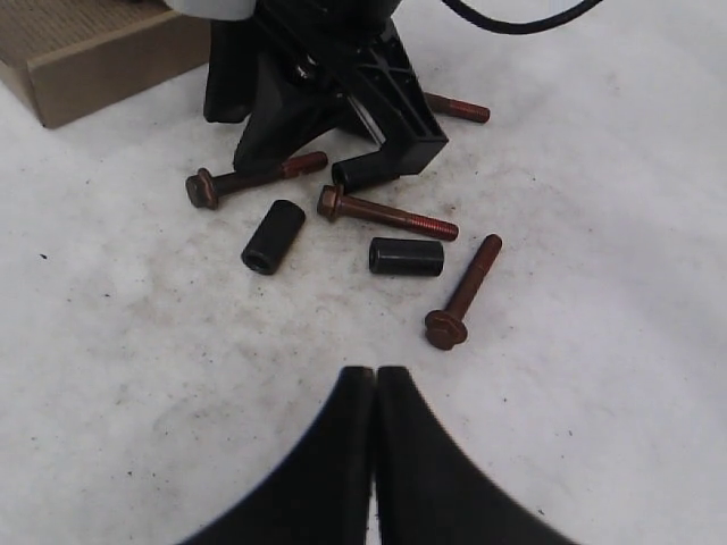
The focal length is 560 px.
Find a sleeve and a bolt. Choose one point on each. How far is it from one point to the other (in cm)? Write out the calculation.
Sleeve: pixel (404, 254), depth ~ 26.7 cm
Bolt: pixel (462, 292), depth ~ 26.9 cm
Offset in the image plane ~ 3.3 cm
Depth offset = 26.9 - 26.7 = 0.2 cm
Straight-line distance = sqrt(offset in the image plane**2 + depth offset**2) = sqrt(3.3**2 + 0.2**2) = 3.3 cm
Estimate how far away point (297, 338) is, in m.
0.248
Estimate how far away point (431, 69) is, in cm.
36.4
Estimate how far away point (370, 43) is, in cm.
21.1
